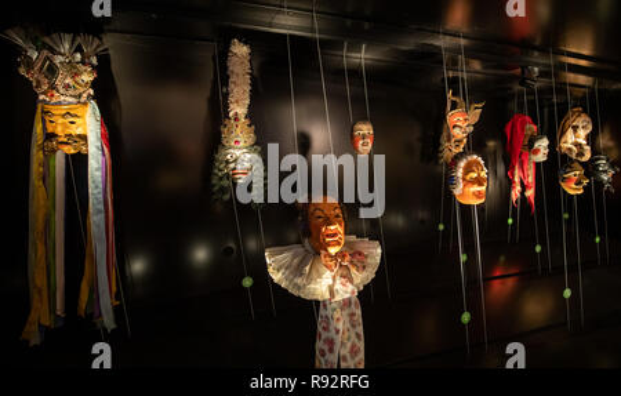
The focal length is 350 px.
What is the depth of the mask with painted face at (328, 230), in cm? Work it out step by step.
Edges: (326, 198), (330, 255)
Real size ≈ 19.0 cm
Apparent size = √((330 - 326)² + (255 - 198)²) = 57 px
Distance = focal length · real size / apparent size = 350 · 19.0 / 57 = 116.7 cm
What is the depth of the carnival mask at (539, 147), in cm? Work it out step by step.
Edges: (539, 134), (539, 163)
Real size ≈ 17.3 cm
Apparent size = 163 - 134 = 29 px
Distance = focal length · real size / apparent size = 350 · 17.3 / 29 = 208.8 cm
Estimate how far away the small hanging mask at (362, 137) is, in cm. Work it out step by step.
Edges: (362, 120), (362, 154)
Real size ≈ 17.7 cm
Apparent size = 154 - 120 = 34 px
Distance = focal length · real size / apparent size = 350 · 17.7 / 34 = 182.2 cm
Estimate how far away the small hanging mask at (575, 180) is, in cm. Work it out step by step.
Edges: (574, 160), (574, 195)
Real size ≈ 20.3 cm
Apparent size = 195 - 160 = 35 px
Distance = focal length · real size / apparent size = 350 · 20.3 / 35 = 203.0 cm
